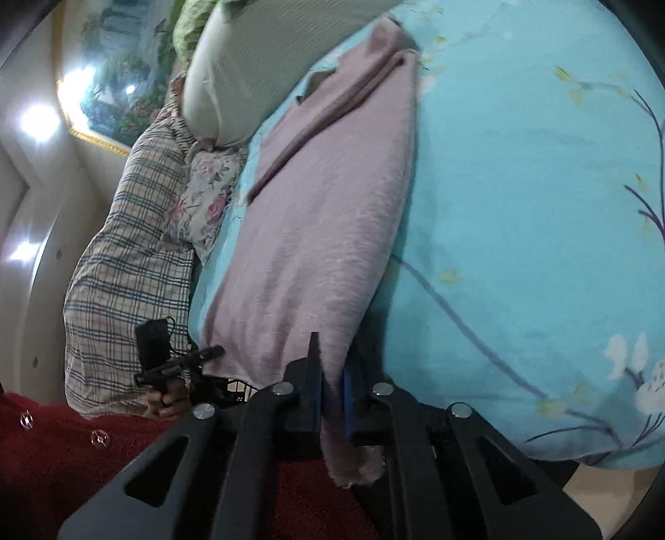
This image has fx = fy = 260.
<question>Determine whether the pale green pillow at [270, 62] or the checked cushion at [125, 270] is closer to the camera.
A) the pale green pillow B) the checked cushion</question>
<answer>A)</answer>
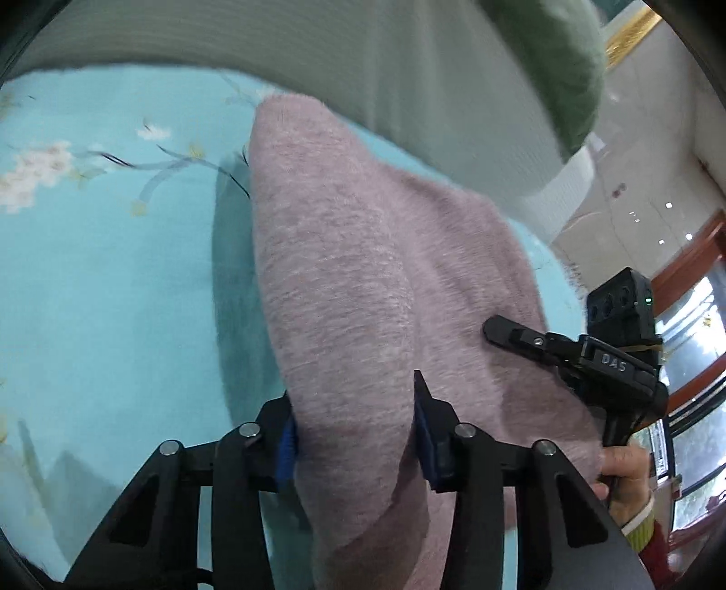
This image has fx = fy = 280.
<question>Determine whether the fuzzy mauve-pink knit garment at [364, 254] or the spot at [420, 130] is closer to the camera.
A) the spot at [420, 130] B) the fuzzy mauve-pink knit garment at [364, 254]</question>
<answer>B)</answer>
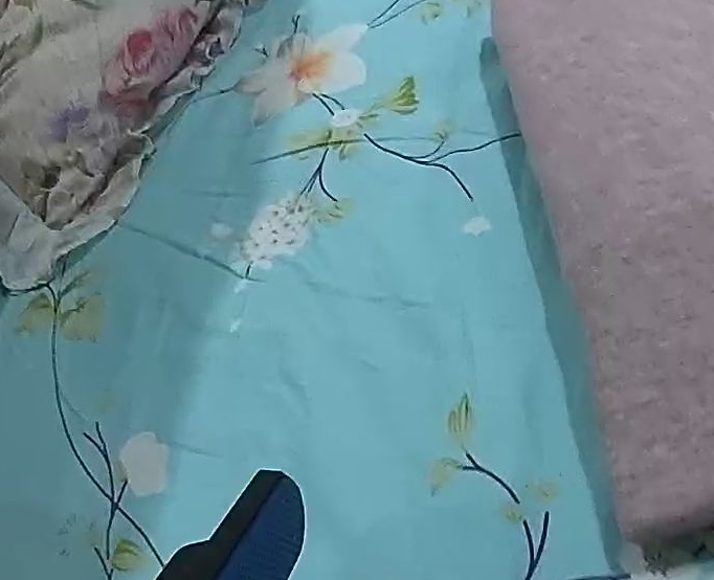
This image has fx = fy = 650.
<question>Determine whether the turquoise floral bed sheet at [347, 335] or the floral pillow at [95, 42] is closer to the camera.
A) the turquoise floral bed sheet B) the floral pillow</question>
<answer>A)</answer>
